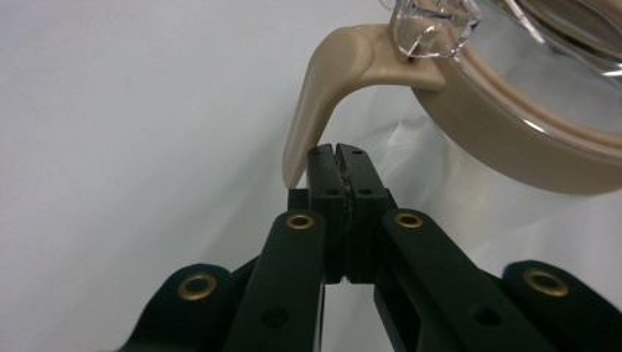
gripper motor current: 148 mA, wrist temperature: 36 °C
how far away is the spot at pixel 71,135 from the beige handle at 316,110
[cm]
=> ~12.3 cm.
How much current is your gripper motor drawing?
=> My gripper motor is drawing 148 mA.
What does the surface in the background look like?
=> It is a plain, smooth, whitish-grey surface with some soft shadows.
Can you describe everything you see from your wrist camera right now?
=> My black gripper, with brass-coloured rings at its joints, reaches up from the bottom of the view with its fingertips together. Just beyond them is a beige object with a curved handle, a round rim and some clear parts, cut off by the top and right edges. The background is a plain, pale surface.
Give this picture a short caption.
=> Black robot gripper beside a curved beige handle
